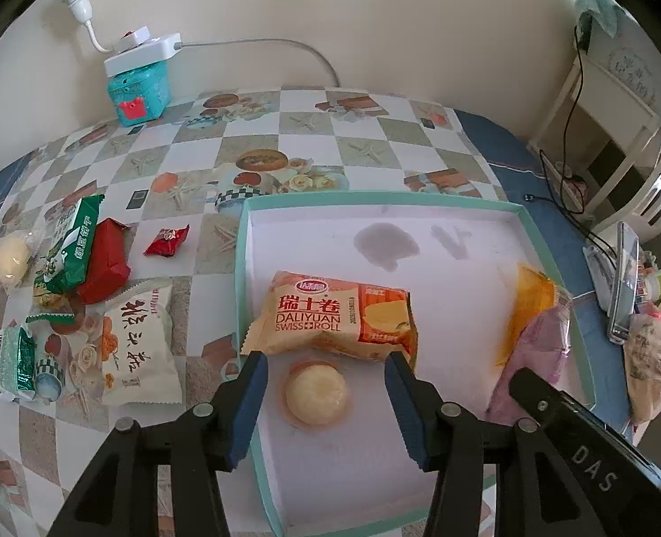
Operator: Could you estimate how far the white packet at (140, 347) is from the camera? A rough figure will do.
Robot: 14 cm
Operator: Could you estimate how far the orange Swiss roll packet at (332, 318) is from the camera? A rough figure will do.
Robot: 15 cm
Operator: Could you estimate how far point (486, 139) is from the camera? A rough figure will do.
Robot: 38 cm
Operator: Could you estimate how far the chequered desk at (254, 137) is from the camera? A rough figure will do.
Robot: 29 cm
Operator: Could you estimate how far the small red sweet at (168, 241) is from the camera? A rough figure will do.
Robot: 18 cm
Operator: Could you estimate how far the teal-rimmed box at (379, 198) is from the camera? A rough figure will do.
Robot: 22 cm
